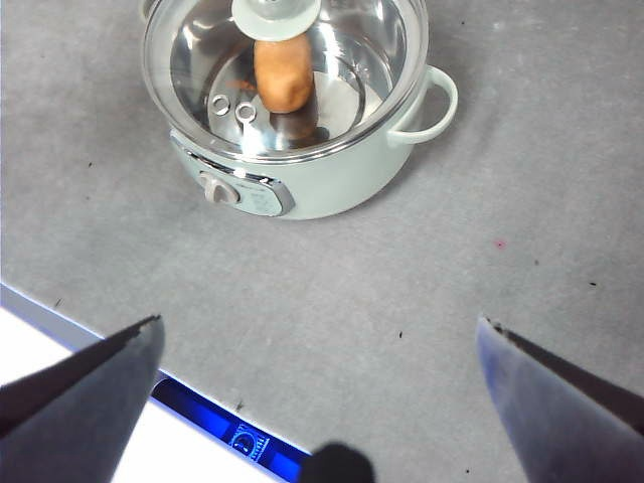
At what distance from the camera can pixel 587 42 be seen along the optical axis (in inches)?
20.14

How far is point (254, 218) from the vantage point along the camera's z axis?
0.481m

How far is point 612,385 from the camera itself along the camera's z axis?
0.093 metres

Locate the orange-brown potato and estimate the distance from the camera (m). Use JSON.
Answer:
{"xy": [283, 73], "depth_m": 0.396}

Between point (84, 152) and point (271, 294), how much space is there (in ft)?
0.920

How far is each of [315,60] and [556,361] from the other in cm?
44.0

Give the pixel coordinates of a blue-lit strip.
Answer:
[236, 438]

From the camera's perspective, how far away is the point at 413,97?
1.192ft

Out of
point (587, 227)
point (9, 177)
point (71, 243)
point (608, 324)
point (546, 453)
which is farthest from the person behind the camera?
point (9, 177)

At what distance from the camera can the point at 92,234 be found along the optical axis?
48.9cm

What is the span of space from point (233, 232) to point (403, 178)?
0.616 feet

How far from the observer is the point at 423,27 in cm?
37.1

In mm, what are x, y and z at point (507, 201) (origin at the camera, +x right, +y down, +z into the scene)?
(180, -39, 462)

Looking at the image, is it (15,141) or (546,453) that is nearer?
(546,453)

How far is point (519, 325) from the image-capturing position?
424 millimetres

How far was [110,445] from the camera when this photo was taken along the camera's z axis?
100 mm

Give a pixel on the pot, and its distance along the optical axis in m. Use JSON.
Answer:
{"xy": [332, 181], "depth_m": 0.384}

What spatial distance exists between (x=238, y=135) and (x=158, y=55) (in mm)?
102

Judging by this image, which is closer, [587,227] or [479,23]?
[587,227]

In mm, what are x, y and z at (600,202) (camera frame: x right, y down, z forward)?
(268, -37, 453)
